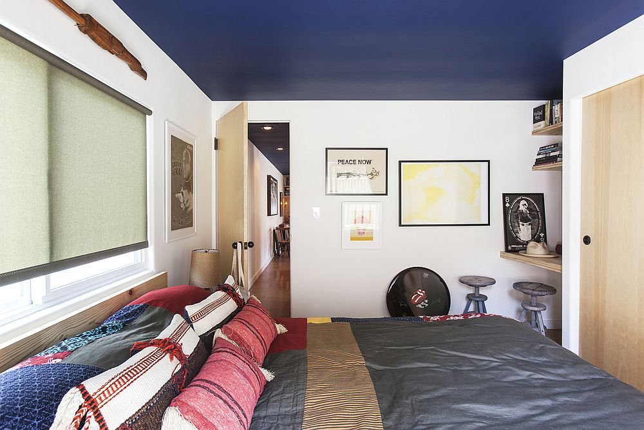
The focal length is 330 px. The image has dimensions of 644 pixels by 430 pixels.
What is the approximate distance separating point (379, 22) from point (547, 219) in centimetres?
297

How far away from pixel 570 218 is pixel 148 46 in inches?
132

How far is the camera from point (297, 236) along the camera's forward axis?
11.9 ft

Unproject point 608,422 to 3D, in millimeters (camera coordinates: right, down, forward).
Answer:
(994, 719, 1158)

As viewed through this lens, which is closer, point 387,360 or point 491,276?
point 387,360

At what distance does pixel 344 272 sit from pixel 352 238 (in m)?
0.38

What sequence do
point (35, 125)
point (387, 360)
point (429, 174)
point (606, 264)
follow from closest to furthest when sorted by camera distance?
point (35, 125)
point (387, 360)
point (606, 264)
point (429, 174)

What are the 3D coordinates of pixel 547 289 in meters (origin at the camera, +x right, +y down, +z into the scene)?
(2.10, 0.69, 3.11)

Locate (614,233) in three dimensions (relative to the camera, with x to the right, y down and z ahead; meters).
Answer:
(2.06, 0.13, 2.36)

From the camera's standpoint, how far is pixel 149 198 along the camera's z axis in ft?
7.00

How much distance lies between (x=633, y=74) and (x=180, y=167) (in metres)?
3.23

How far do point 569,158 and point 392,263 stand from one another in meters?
1.84

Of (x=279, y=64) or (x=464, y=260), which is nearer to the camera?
(x=279, y=64)

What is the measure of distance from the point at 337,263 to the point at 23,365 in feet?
9.36

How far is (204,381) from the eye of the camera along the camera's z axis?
1.06 metres

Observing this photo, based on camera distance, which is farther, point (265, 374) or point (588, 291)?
point (588, 291)

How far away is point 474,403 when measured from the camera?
1274 mm

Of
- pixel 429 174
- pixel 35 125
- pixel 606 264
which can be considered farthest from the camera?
pixel 429 174

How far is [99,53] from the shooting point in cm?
167

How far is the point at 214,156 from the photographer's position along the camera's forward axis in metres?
3.54

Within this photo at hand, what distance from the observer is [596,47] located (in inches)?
94.9

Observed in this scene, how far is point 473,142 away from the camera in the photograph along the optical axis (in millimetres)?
3648

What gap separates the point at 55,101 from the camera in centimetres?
136
